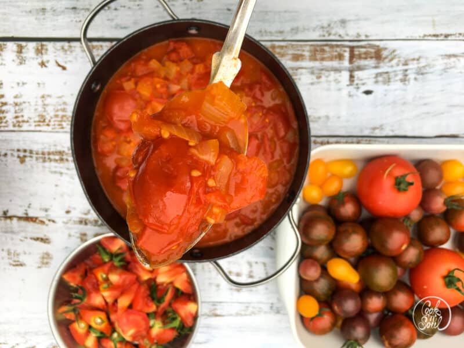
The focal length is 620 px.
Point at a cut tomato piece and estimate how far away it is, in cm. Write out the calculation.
Position in the image: (119, 109)
Opposite edges: (118, 90), (121, 130)
Apparent span = √((121 − 118)² + (130 − 90)²) = 40 px
Real span ≈ 4.0 cm
Depth = focal length × real span / apparent span = 620 × 4.0 / 40 = 62.0 cm
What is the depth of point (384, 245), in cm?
64.7
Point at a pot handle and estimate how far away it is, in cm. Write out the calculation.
Position in the image: (272, 275)
Opposite edges: (231, 284), (300, 240)
Apparent span = √((300 − 231)² + (284 − 240)²) = 82 px
Real span ≈ 8.3 cm
Depth = focal length × real span / apparent span = 620 × 8.3 / 82 = 62.8 cm
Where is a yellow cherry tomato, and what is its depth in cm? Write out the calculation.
Position in the image: (342, 270)
Opposite edges: (327, 261), (358, 280)
Apparent span = √((358 − 327)² + (280 − 261)²) = 36 px
Real span ≈ 3.9 cm
Depth = focal length × real span / apparent span = 620 × 3.9 / 36 = 67.2 cm
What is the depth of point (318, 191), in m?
0.674
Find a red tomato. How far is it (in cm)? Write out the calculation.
Position in the image: (389, 187)
Opposite edges: (358, 178), (421, 195)
Apparent span = √((421 − 358)² + (195 − 178)²) = 65 px
Real span ≈ 6.9 cm
Depth = focal length × real span / apparent span = 620 × 6.9 / 65 = 65.8 cm
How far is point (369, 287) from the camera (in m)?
0.663
